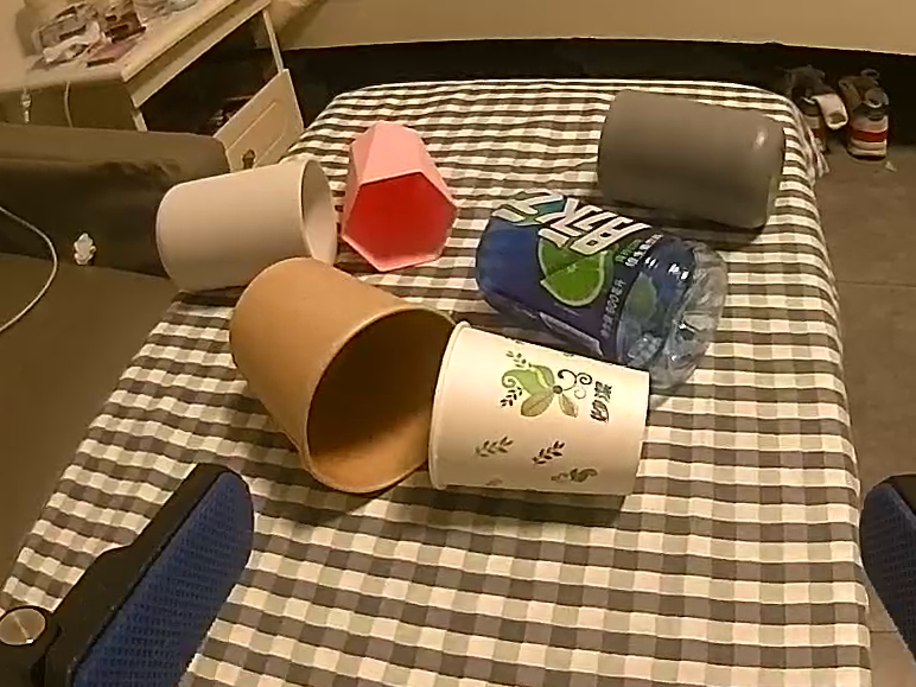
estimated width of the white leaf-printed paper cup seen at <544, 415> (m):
0.058
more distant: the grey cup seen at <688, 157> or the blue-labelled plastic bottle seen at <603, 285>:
grey cup
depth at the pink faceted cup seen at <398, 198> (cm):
40.8
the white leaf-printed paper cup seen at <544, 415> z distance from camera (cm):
27.2
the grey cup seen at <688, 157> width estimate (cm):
6.7
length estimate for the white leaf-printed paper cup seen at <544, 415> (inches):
3.2
